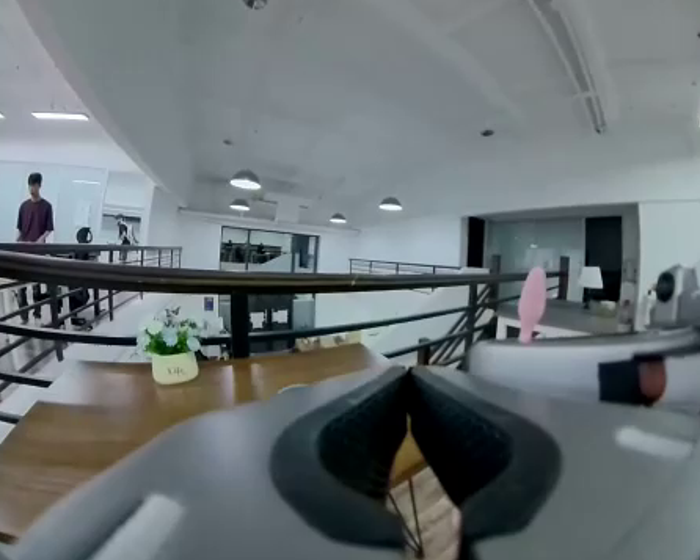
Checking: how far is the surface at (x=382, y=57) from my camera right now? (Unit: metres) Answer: 2.057 m.
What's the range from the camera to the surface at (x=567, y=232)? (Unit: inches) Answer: 160.2 in.
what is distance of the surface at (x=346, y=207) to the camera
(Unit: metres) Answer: 7.081 m.
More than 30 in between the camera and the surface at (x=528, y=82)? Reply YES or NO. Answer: YES.
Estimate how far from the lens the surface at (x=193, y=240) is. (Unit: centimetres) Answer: 611.8 cm.
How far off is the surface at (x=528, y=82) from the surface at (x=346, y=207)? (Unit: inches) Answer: 226.1 in.
